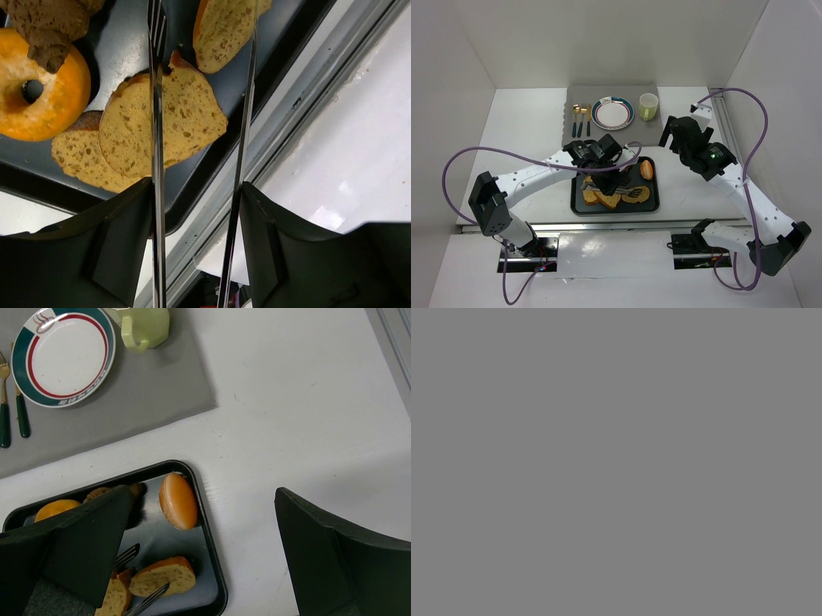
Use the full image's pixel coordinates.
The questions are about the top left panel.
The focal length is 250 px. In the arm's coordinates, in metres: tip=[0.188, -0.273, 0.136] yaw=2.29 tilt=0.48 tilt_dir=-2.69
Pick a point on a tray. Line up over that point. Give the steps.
Tray: at (122, 57)
Spot straight below the gripper: (186, 134)
Gap right in the picture ≈ -0.055 m
Gap up in the picture ≈ 0.065 m
Picture right, in the arm's axes = (cos(yaw), sin(yaw)) = (cos(2.29), sin(2.29)) = (-0.659, 0.752)
Picture up, in the arm's axes = (-sin(yaw), cos(yaw)) = (-0.752, -0.659)
Move = gap right × picture right + gap up × picture up = -0.055 × (-0.659, 0.752) + 0.065 × (-0.752, -0.659) = (-0.013, -0.084) m
Goal = tip + move = (0.188, -0.273) + (-0.013, -0.084) = (0.175, -0.357) m
Length of the move = √((-0.013)² + (-0.084)²) = 0.085 m
Lined up to begin with (within 0.02 m)? 0.085 ≥ 0.02, so no
